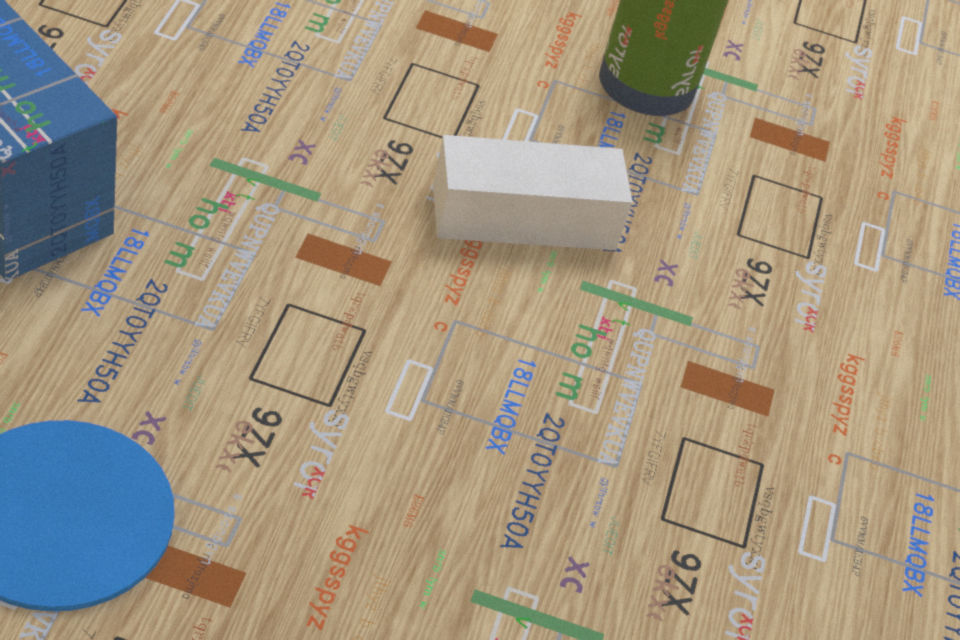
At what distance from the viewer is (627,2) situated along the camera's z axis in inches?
38.09

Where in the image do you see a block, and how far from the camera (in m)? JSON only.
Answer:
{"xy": [530, 193], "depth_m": 0.889}

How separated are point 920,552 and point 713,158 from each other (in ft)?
0.884

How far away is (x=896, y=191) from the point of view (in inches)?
39.23

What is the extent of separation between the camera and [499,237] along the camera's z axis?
910 millimetres

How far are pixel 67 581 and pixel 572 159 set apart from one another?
0.345 metres

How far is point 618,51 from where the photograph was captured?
3.239ft

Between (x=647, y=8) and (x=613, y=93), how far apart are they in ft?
0.214

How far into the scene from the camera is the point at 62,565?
734 mm

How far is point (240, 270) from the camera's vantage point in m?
0.868

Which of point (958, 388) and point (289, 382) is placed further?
point (958, 388)

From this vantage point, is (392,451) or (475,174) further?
(475,174)

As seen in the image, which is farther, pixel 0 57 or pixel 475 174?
pixel 475 174

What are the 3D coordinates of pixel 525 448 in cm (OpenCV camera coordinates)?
(2.1, 6.0, 82.4)

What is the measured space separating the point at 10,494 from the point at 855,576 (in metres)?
0.381

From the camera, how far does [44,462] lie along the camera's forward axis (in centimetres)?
76.6

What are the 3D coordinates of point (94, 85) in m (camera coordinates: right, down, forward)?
(-0.206, -0.126, 0.938)

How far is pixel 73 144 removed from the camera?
0.803 metres
